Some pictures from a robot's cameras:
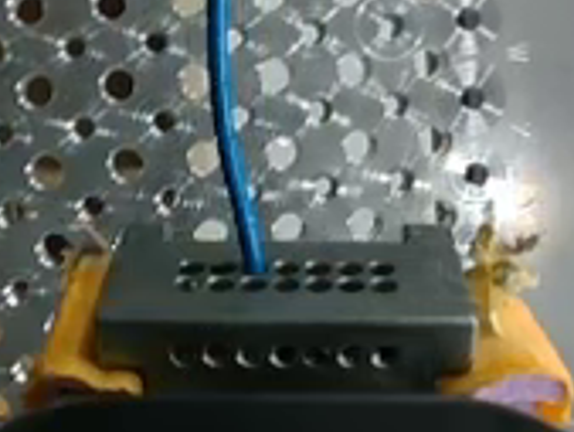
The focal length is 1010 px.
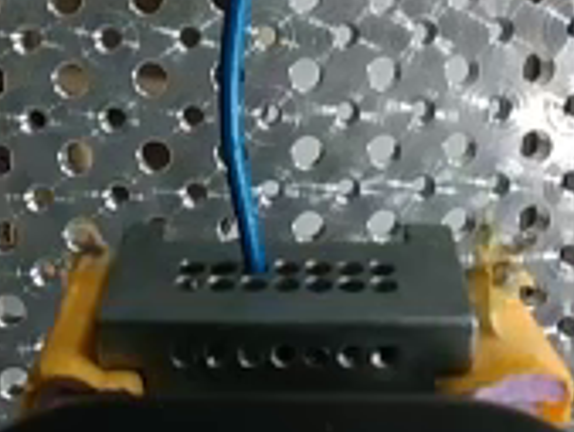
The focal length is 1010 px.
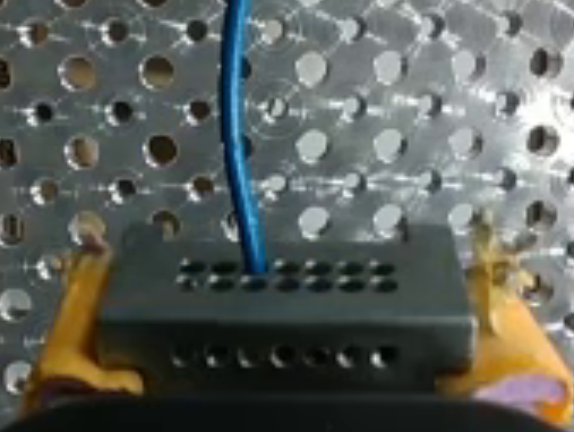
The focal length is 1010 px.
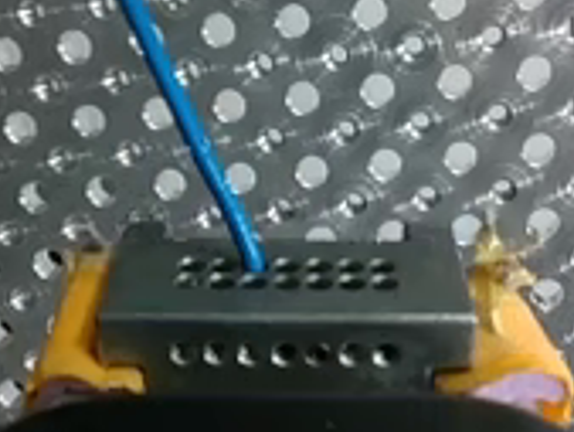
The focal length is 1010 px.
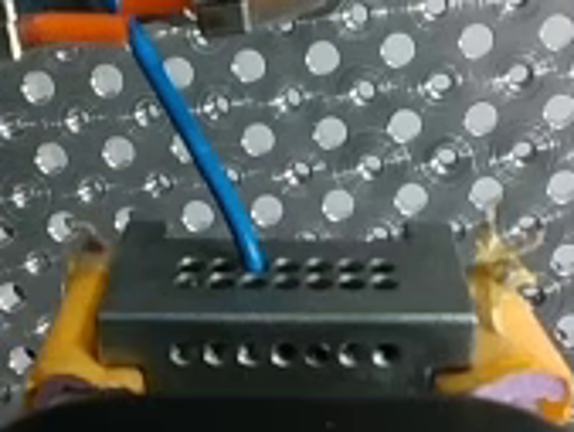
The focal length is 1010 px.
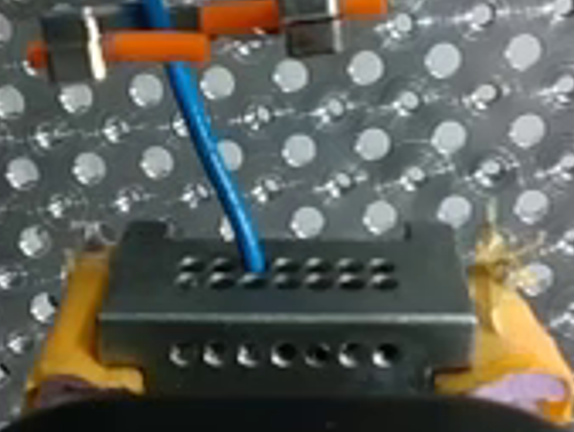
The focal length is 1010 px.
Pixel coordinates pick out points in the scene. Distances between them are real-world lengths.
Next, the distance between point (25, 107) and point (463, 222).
126 mm
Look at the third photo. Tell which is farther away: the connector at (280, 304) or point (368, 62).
Point (368, 62)
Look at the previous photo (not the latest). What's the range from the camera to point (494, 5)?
262 mm
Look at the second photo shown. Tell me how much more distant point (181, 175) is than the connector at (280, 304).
148 mm
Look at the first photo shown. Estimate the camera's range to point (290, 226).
264 mm
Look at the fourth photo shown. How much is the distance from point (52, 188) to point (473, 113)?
120 mm
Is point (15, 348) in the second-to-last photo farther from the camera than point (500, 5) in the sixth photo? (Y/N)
Y
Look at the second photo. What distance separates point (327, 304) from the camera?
116 mm
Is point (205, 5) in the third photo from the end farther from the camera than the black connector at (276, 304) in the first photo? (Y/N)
Y
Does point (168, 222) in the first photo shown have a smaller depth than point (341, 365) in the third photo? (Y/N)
N
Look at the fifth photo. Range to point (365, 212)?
282 mm
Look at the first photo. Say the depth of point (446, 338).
115 mm
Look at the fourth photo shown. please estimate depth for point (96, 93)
280 mm
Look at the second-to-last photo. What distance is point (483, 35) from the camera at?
264 mm
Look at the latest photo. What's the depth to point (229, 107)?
277 mm
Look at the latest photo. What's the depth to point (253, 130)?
277 mm
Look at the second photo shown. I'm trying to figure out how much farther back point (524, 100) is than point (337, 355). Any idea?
153 mm
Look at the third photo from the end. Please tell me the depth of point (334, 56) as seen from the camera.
269 mm
